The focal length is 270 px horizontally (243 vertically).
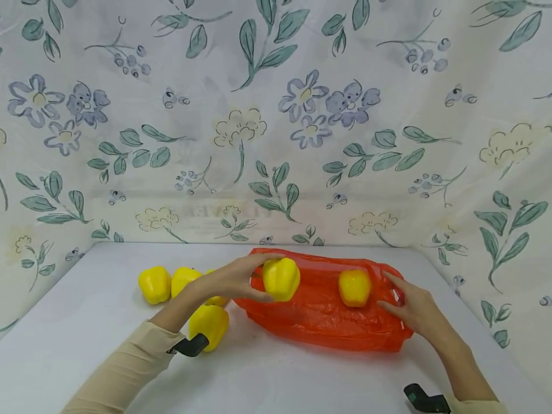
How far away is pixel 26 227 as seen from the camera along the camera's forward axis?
58.3 cm

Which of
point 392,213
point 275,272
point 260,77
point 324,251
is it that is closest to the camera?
point 275,272

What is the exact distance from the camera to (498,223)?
58.8cm

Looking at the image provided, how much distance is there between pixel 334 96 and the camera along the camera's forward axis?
0.61m

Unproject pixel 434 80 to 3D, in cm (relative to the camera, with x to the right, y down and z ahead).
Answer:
(31.2, -27.8, 57.0)

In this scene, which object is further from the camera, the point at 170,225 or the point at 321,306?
the point at 170,225

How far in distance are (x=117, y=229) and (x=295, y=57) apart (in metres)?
0.70

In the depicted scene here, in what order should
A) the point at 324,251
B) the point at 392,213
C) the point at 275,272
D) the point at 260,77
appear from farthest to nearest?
1. the point at 324,251
2. the point at 392,213
3. the point at 260,77
4. the point at 275,272

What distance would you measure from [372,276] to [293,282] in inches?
8.60

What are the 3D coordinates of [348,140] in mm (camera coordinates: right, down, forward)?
(170, -174, 664)

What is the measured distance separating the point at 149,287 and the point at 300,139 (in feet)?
1.69

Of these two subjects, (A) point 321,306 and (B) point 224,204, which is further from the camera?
(B) point 224,204

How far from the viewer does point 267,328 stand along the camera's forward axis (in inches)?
22.00

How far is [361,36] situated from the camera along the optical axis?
1.844 ft

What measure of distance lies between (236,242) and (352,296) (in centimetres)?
37.9

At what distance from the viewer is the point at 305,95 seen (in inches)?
23.60

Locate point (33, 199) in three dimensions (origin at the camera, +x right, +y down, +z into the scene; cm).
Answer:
(-56.9, -1.9, 59.7)

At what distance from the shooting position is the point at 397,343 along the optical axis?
1.689 feet

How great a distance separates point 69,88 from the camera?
1.839 feet

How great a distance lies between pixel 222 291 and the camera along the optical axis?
0.46 metres

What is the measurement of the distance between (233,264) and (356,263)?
300 millimetres

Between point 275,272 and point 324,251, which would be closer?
point 275,272

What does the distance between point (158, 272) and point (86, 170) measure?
1.188ft
